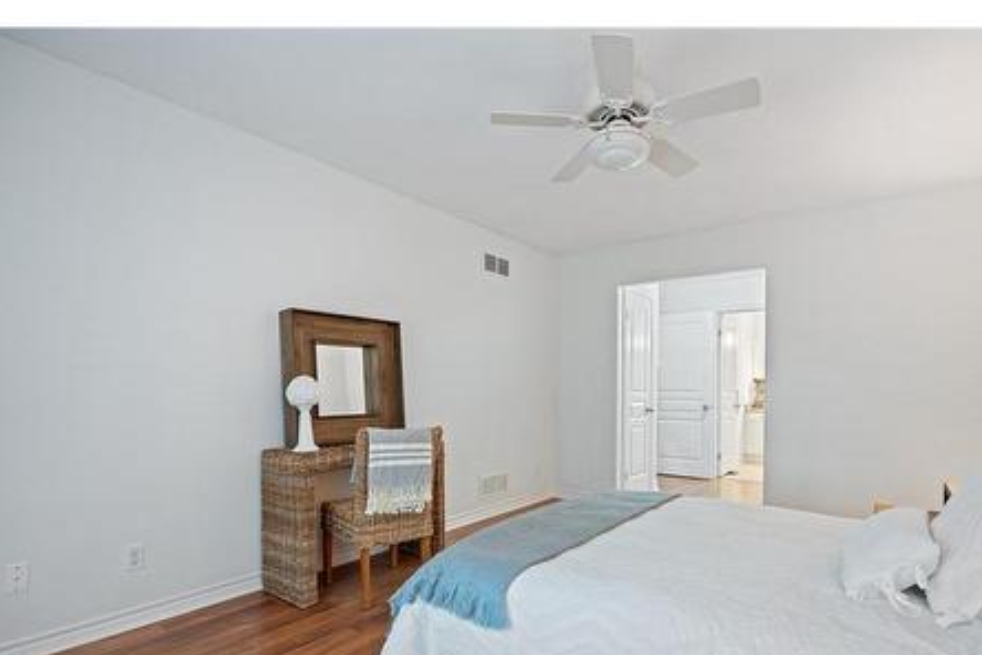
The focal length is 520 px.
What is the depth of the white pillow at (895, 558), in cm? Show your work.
Opposite edges: (903, 507), (903, 609)
Real span ≈ 27.6 cm
Span in the image = 609 − 507 = 102 px
Depth = focal length × real span ÷ span in the image = 520 × 27.6 ÷ 102 = 140.7 cm
